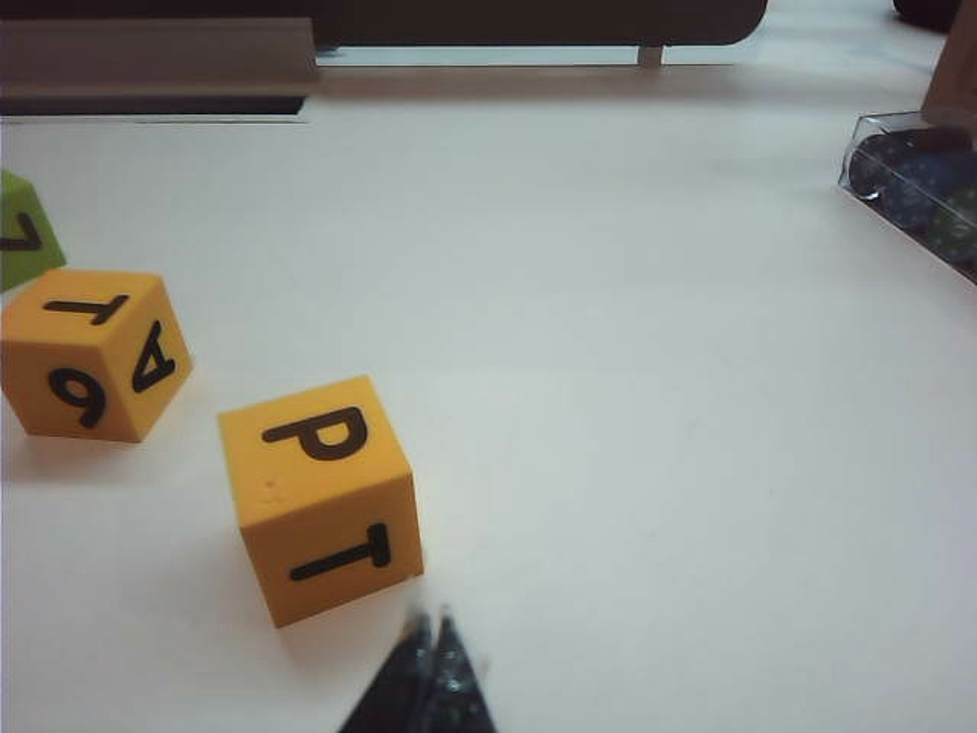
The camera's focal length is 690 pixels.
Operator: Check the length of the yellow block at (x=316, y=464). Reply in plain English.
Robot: Maybe 69 mm.
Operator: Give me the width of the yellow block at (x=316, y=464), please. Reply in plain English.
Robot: I'd put it at 49 mm.
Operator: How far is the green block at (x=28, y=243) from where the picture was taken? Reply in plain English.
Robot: Roughly 379 mm from the viewpoint.
